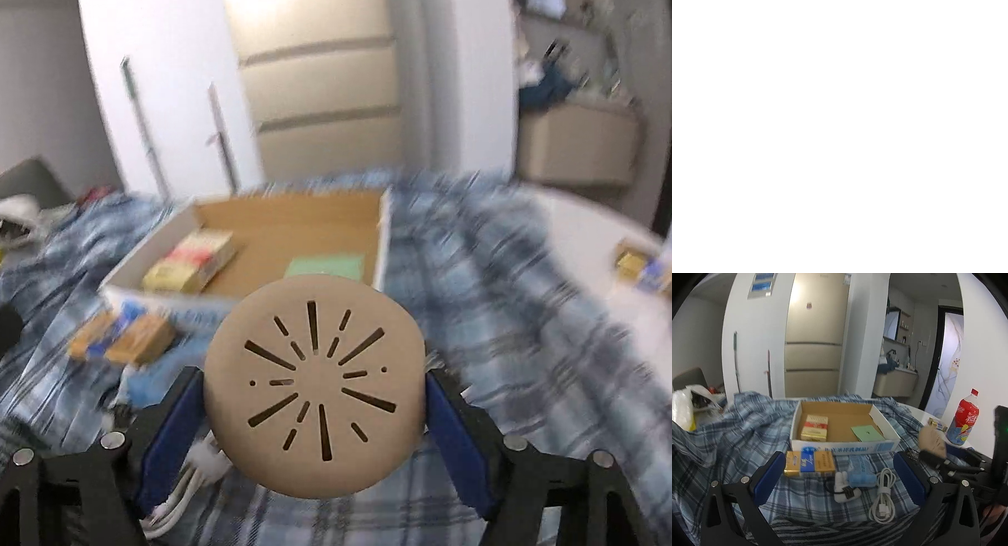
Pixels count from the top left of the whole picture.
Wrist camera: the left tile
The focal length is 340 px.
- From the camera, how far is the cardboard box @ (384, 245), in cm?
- Roughly 26.0 centimetres.
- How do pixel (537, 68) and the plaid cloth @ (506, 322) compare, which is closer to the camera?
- The plaid cloth @ (506, 322).
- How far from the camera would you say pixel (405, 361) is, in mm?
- Roughly 110 millimetres.
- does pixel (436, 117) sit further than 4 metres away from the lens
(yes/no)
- No.
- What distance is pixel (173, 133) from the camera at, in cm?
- Roughly 151.3 centimetres.
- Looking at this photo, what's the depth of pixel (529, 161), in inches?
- Roughly 49.6 inches.
